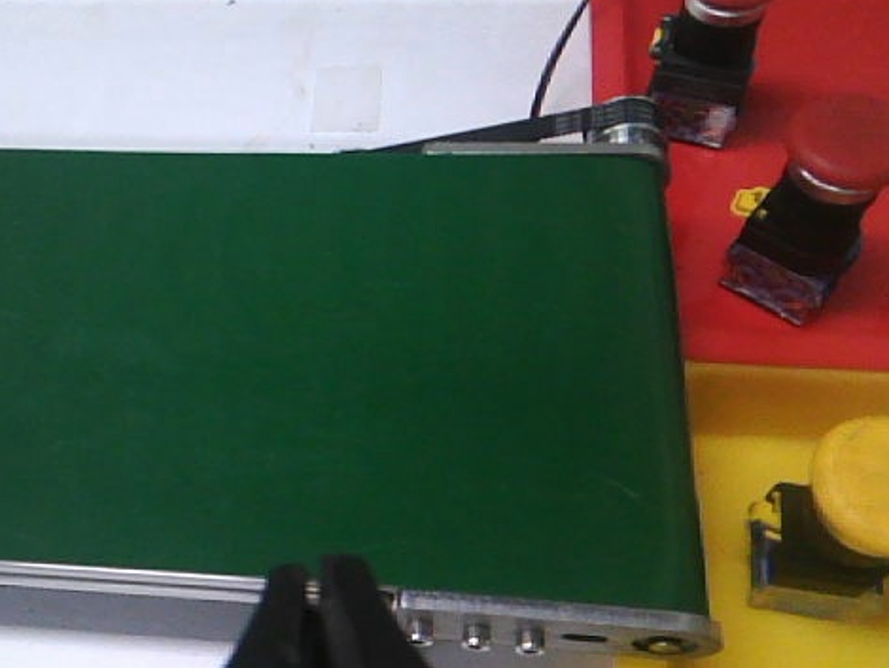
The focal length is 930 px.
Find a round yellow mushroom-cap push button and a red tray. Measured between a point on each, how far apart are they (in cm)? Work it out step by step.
Round yellow mushroom-cap push button: at (869, 460), depth ≈ 23.7 cm
Red tray: at (842, 33), depth ≈ 41.5 cm
Difference across the image ≈ 19.7 cm
Depth difference = 41.5 - 23.7 = 17.8 cm
Total distance = sqrt(difference across the image^2 + depth difference^2) = sqrt(19.7^2 + 17.8^2) = 26.6 cm
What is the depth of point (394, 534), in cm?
24.9
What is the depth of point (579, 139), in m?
0.337
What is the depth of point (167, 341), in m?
0.285
